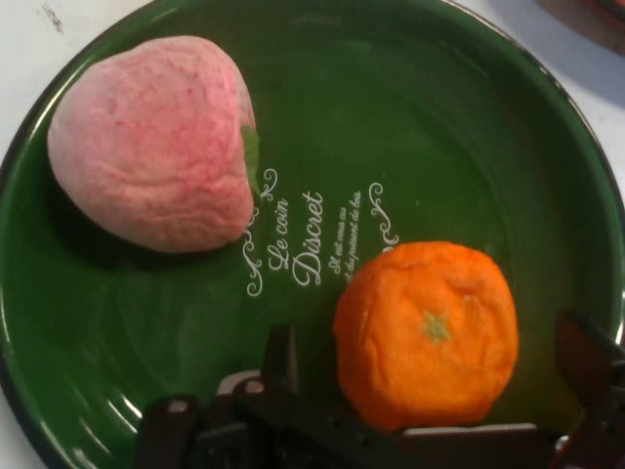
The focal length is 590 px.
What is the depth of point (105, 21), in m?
0.26
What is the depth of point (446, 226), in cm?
23.9
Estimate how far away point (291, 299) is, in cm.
22.8
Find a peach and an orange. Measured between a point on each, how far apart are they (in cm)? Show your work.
Peach: pixel (151, 146), depth: about 18.2 cm
Orange: pixel (427, 333), depth: about 17.8 cm
Offset across the image: about 10.1 cm
Depth offset = 18.2 - 17.8 = 0.4 cm
Straight-line distance = sqrt(offset across the image^2 + depth offset^2) = sqrt(10.1^2 + 0.4^2) = 10.1 cm
